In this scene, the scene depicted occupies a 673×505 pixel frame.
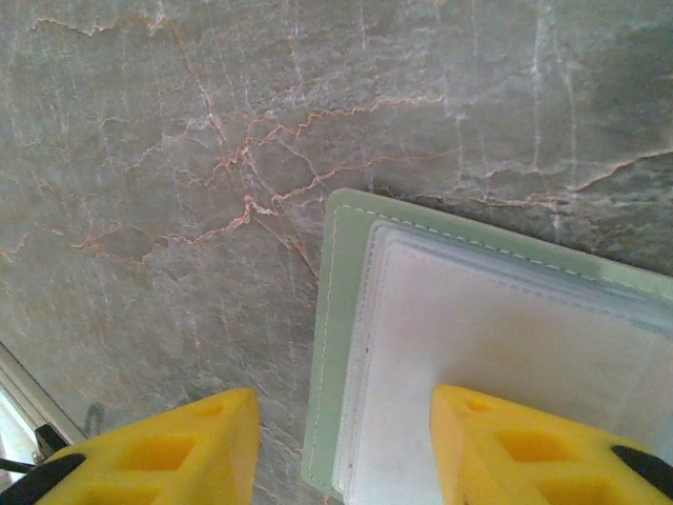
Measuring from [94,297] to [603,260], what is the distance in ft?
0.79

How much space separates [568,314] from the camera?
74 mm

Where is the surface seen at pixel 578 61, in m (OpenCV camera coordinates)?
(0.041, -0.032, 0.070)

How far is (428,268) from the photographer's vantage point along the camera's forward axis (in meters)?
0.09

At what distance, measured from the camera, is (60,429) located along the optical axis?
358 mm

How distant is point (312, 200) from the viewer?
114mm

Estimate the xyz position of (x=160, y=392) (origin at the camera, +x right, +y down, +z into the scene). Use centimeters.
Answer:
(-9.3, 7.4, 21.0)

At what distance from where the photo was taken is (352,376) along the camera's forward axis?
12.2 centimetres

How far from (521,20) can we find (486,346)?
0.205ft

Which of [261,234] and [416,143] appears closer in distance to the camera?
[416,143]

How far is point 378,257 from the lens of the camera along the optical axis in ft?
0.33

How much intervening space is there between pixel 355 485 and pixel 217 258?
89mm

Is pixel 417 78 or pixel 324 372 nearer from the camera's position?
pixel 417 78

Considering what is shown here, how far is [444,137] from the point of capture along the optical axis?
88 mm

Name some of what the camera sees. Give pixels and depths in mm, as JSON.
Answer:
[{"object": "pale credit cards", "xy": [505, 337], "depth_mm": 81}]

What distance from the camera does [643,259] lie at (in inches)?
2.87

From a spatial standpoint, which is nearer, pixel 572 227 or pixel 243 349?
pixel 572 227

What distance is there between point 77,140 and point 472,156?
182 millimetres
